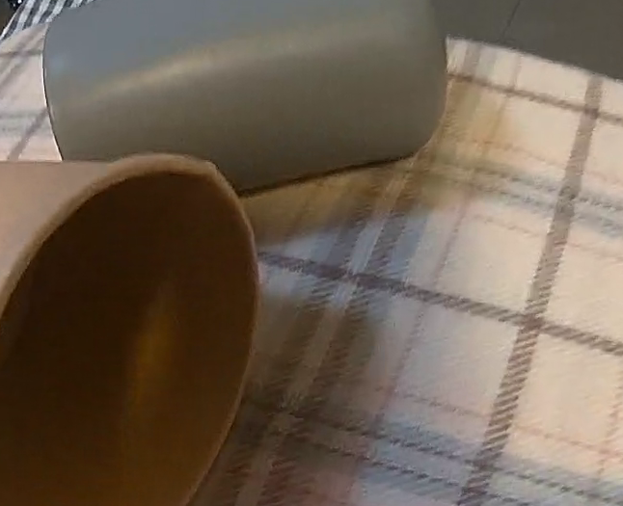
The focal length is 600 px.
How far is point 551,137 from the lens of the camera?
19.4 centimetres

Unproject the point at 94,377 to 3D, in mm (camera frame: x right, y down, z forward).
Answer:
(-61, 32, 155)

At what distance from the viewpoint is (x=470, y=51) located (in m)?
0.221

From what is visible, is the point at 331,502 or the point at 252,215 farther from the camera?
the point at 252,215

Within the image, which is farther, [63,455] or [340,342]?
[340,342]

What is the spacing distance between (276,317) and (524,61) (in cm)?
14.1

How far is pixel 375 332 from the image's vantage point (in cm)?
16.1

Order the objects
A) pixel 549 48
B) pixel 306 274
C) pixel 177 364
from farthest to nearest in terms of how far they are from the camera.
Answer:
pixel 549 48, pixel 306 274, pixel 177 364

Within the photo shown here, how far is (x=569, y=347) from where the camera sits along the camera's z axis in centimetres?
15.2

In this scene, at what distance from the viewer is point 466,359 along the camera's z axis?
154 mm

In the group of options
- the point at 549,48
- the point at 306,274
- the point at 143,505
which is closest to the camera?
the point at 143,505

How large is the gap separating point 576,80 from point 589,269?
0.088 metres

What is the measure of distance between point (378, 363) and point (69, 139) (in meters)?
0.101

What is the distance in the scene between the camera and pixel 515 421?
143mm

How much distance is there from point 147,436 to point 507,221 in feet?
0.399

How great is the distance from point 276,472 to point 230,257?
0.181 feet

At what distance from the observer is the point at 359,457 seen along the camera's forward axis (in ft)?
0.468

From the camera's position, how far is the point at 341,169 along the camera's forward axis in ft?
0.634

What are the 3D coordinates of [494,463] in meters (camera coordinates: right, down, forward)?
(0.046, 0.052, 0.137)

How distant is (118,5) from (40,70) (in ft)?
0.427

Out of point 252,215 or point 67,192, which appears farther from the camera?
point 252,215

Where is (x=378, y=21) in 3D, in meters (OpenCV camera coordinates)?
(0.015, -0.060, 0.144)

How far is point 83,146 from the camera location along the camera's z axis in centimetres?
14.3
